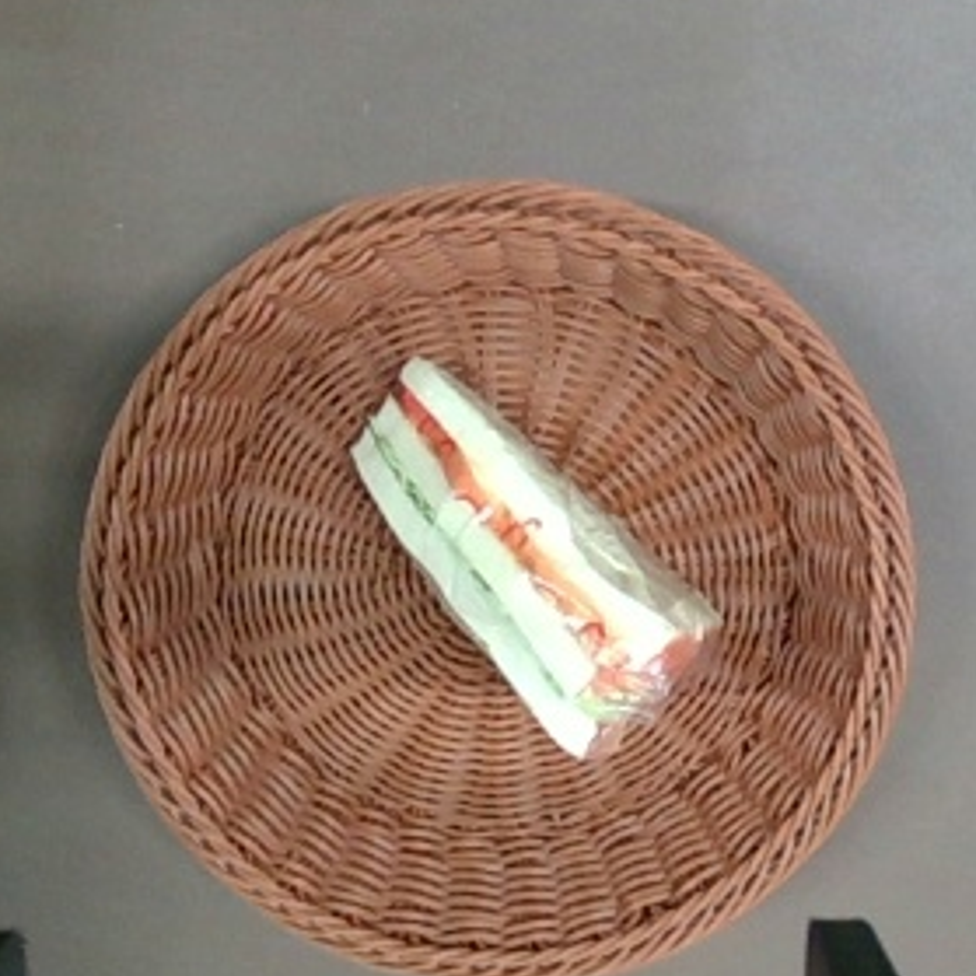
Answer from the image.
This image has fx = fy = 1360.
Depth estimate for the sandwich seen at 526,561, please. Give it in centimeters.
43 cm
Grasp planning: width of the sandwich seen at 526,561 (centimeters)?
6 cm
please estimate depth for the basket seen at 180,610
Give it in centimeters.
50 cm
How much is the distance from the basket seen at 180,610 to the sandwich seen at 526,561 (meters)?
0.15 m
